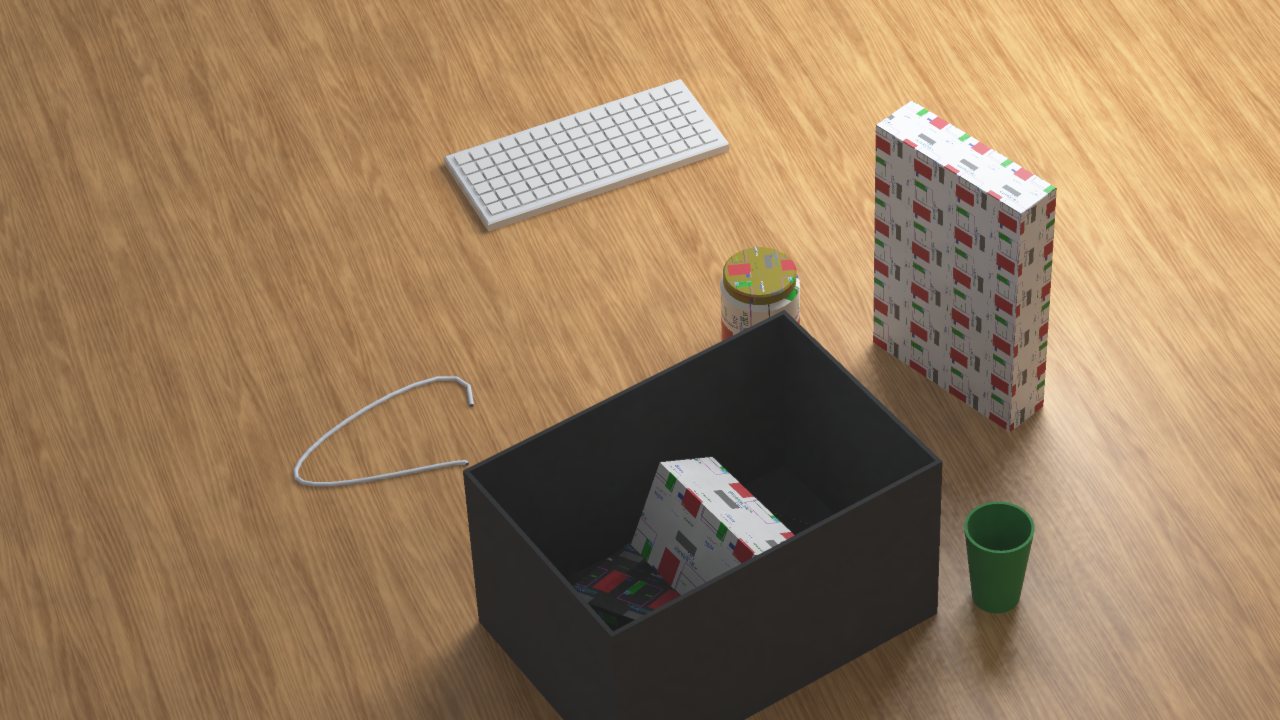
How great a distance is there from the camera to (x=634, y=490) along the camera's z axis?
11.539ft

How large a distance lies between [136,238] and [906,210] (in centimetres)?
91.1

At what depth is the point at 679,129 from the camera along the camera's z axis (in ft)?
13.145

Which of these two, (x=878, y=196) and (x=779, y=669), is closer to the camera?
(x=779, y=669)

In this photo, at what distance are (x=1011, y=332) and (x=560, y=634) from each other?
0.597 m

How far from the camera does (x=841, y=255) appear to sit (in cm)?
386.9

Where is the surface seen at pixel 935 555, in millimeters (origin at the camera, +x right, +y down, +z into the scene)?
(290, 192, 3424)

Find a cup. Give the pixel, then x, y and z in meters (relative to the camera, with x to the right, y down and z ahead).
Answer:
(998, 554), at (0.351, 0.190, 3.410)

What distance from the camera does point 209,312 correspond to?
12.607ft

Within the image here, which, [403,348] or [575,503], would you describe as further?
[403,348]

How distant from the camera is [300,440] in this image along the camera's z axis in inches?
145.51

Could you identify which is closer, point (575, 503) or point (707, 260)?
point (575, 503)

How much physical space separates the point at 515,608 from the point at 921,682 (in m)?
0.407

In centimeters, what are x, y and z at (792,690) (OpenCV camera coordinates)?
(15.0, 32.4, 341.9)

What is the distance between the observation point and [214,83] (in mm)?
4124

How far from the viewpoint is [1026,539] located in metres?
3.454

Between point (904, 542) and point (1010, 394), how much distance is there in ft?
1.024

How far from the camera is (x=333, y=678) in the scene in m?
3.458
